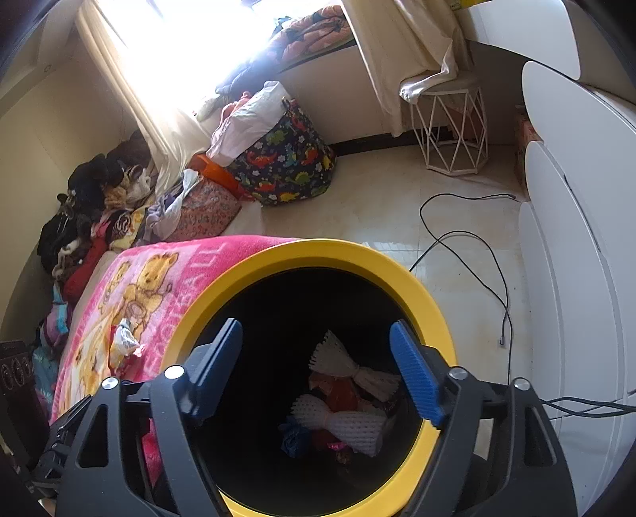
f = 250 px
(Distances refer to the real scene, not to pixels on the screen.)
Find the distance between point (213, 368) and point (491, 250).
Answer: Approx. 33.0 inches
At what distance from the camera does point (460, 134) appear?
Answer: Approx. 28.8 inches
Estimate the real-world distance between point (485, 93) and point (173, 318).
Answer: Approx. 52.2 inches
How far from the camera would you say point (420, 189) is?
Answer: Approx. 38.2 inches
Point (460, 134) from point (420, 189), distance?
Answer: Approx. 12.4 inches
